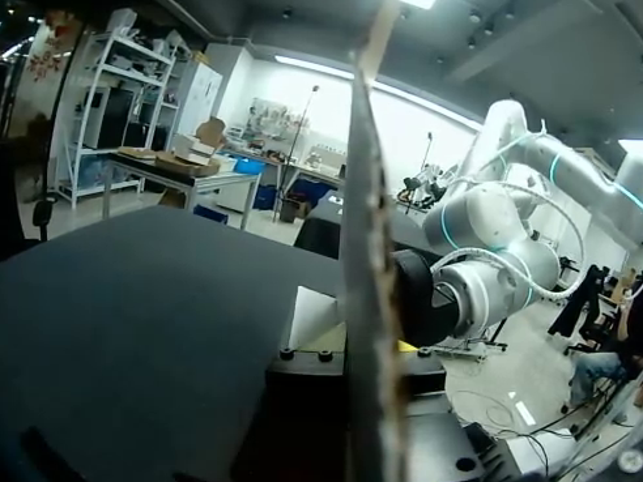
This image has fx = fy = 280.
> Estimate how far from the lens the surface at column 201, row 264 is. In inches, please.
19.8
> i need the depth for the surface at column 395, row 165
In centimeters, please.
452.3
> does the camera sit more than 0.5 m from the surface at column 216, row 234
yes
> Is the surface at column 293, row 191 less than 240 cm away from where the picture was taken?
no
